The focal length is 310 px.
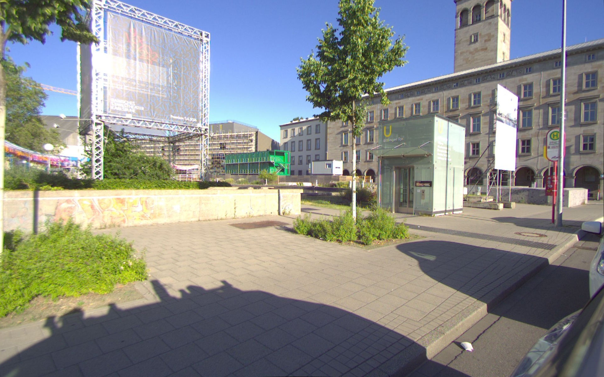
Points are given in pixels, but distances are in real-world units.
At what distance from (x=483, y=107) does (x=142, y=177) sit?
55.1 metres

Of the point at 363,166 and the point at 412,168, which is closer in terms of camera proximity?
the point at 412,168

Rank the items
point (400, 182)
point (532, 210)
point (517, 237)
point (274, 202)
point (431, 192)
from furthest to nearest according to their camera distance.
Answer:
point (532, 210)
point (400, 182)
point (431, 192)
point (274, 202)
point (517, 237)

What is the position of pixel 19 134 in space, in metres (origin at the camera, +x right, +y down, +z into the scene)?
(-49.67, -8.71, 55.62)

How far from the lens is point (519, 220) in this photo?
1200 centimetres

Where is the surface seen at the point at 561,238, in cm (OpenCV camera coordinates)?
(700, 138, 828)

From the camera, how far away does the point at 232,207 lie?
10.2m

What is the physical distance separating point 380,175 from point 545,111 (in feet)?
151

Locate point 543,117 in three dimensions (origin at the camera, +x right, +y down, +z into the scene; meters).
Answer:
(36.34, -9.70, 46.22)

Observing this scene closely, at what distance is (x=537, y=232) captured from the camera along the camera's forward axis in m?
9.24

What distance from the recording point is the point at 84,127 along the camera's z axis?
16889 mm

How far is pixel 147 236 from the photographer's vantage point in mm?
6833

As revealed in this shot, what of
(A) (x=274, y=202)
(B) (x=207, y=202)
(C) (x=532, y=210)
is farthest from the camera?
(C) (x=532, y=210)

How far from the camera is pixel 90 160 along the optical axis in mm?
14602

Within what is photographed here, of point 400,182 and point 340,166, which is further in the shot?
point 340,166

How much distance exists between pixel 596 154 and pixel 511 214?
1624 inches

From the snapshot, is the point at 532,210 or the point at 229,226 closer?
the point at 229,226

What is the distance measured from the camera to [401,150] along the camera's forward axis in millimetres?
14300

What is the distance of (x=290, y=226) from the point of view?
8828 mm

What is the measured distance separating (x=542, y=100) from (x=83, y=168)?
188 ft

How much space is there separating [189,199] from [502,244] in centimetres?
826

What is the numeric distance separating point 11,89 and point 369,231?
22.3ft

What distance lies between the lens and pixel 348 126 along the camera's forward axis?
2901 inches
